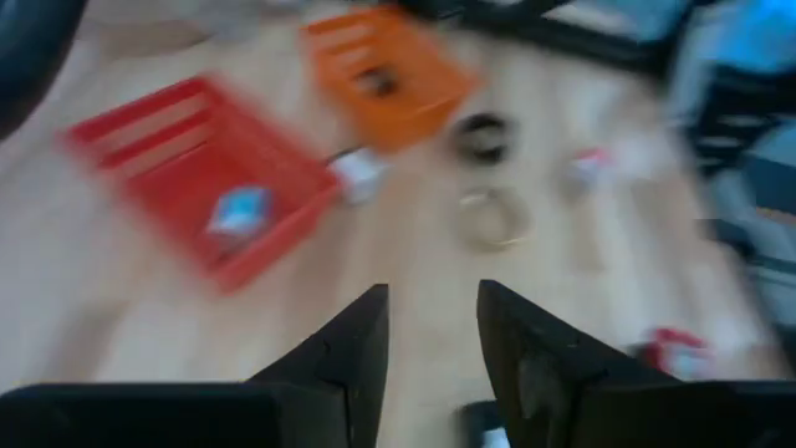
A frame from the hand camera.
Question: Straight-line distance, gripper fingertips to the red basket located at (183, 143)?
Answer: 11.9 inches

